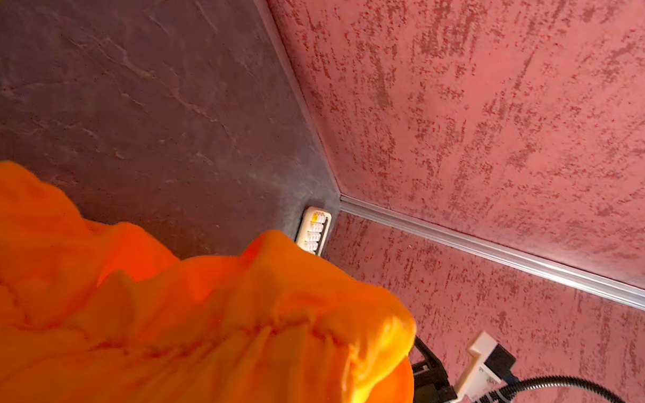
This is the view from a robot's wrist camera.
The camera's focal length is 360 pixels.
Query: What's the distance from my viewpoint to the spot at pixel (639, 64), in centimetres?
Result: About 31.9 cm.
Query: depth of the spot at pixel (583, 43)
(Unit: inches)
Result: About 12.7 in.
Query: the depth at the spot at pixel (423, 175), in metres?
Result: About 0.688 m.
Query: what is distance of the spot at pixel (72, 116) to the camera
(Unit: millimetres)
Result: About 227 mm.
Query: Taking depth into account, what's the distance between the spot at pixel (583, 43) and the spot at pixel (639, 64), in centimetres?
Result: About 4.7 cm.
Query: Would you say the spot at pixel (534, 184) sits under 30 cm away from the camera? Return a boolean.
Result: False
